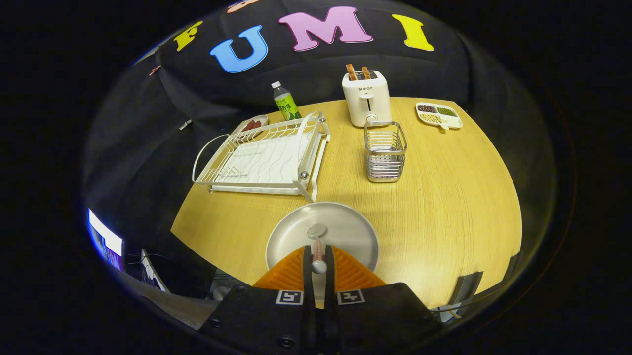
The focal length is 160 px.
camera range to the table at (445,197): 236 mm
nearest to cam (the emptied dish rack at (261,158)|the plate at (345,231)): the plate
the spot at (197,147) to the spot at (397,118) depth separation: 369 mm
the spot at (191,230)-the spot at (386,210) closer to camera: the spot at (386,210)
